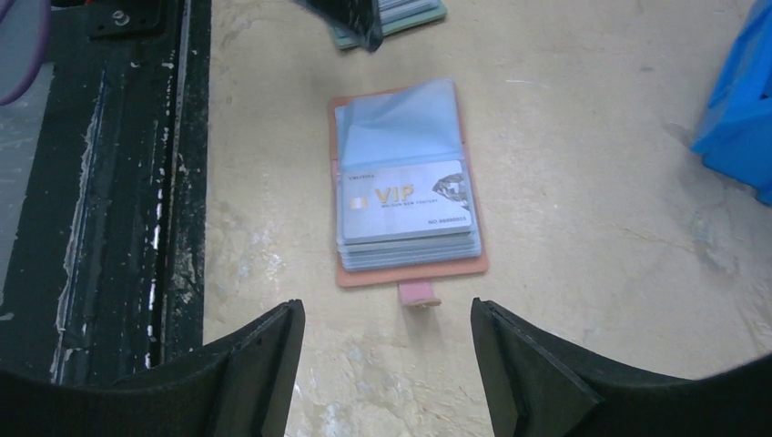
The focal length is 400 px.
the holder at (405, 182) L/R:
Right.
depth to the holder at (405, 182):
11.1 inches.
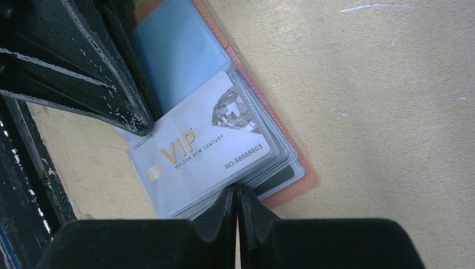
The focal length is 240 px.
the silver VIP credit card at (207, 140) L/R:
Left.
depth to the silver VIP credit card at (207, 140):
5.6 inches.
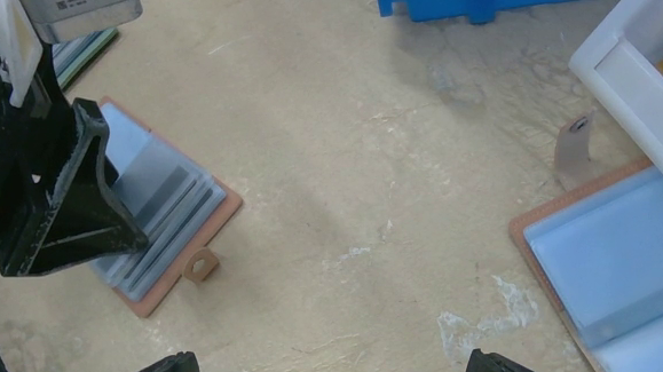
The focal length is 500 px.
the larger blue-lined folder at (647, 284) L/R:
Right.
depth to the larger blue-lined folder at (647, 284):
10.0 inches.
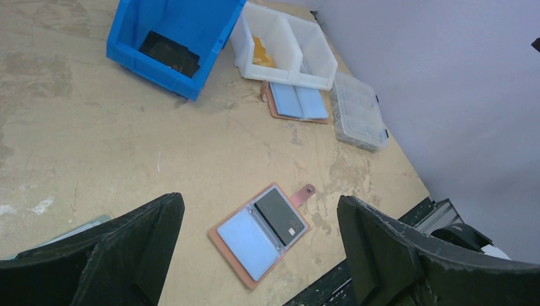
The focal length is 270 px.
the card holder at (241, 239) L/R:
Left.
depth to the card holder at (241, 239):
16.4 inches.
